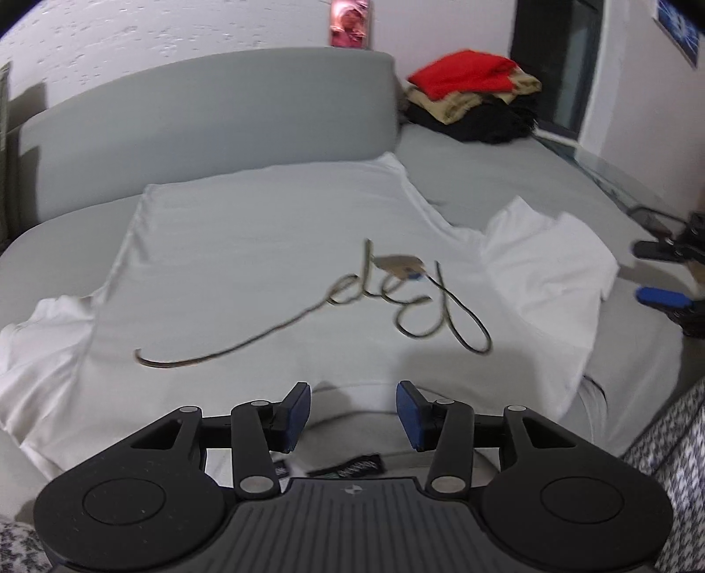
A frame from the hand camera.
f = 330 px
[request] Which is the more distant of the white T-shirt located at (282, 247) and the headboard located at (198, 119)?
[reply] The headboard
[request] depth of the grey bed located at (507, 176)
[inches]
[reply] Roughly 15.5 in
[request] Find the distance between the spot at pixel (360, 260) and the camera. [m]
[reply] Roughly 0.309 m
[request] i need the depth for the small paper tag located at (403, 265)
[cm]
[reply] Roughly 30.5 cm
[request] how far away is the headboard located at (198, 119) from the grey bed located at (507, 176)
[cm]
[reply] Roughly 51.8 cm
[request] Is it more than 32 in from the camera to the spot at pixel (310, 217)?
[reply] No
